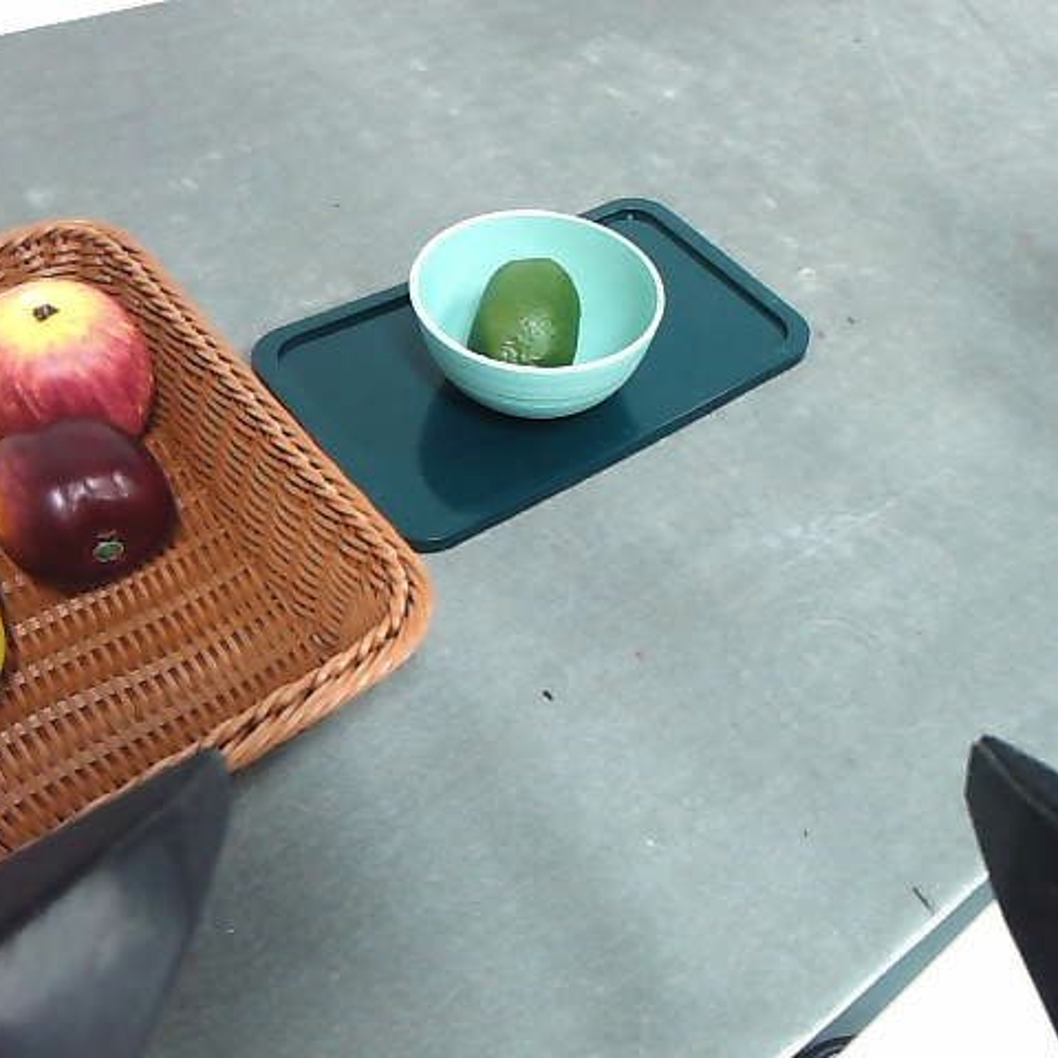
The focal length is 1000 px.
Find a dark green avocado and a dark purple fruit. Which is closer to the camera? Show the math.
Dark green avocado: at (525, 309), depth ≈ 47.4 cm
Dark purple fruit: at (82, 499), depth ≈ 36.8 cm
Comparison: 36.8 < 47.4
Answer: dark purple fruit
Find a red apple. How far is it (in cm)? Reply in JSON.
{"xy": [60, 355], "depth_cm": 39.5}
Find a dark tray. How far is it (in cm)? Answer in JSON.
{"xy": [730, 331], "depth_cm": 54.5}
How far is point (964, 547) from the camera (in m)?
0.470
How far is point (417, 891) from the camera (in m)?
0.348
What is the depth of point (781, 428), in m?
0.508
